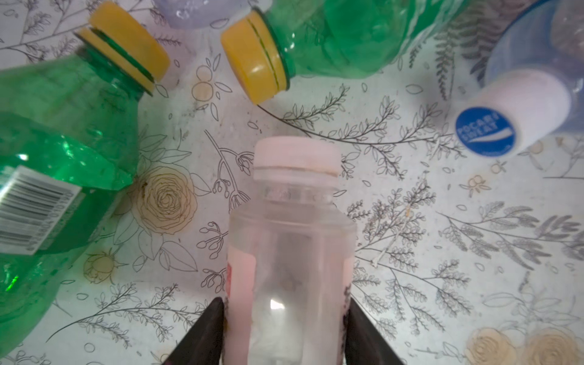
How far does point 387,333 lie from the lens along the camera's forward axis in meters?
0.13

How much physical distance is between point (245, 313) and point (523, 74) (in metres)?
0.14

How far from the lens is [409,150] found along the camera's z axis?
0.413ft

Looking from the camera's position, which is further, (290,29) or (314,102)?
(314,102)

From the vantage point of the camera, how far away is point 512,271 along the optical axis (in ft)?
0.42

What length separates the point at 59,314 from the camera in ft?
0.41

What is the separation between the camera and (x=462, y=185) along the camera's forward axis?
0.13m

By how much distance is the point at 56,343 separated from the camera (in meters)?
0.13

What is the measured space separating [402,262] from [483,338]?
70 millimetres

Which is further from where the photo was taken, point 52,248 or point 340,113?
point 340,113

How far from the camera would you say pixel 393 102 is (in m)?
0.12

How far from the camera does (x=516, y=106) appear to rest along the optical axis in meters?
0.08

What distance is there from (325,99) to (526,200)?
139 millimetres

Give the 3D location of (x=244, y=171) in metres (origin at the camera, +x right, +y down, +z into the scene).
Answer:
(-0.024, -0.012, 0.125)

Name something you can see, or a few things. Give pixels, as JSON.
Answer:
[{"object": "blue-labelled bottle", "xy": [518, 47]}]

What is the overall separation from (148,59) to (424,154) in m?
0.15

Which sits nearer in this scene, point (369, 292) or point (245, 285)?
point (245, 285)

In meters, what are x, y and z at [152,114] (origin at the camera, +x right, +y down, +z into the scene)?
(-0.079, -0.044, 0.123)
